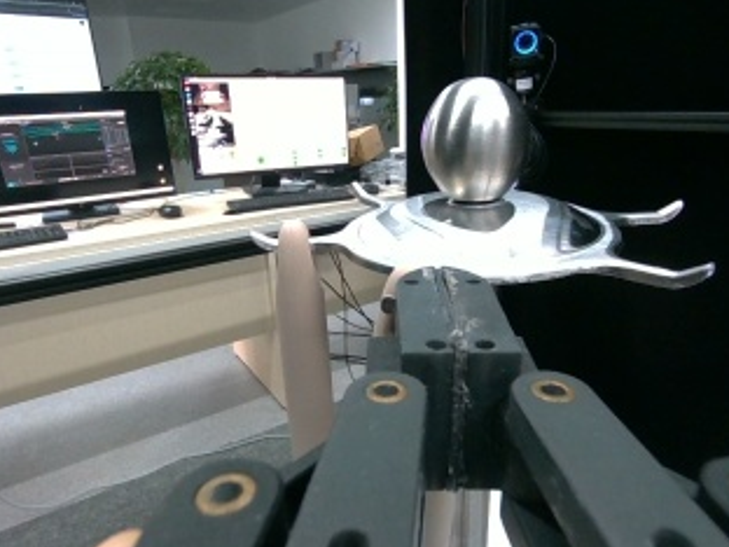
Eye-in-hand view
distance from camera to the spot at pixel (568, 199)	1.32 metres.
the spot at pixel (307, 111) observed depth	1.98 metres.
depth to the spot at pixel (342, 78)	2.01 metres.
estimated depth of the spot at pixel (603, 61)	1.16 metres.
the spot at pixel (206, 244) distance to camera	1.11 metres.
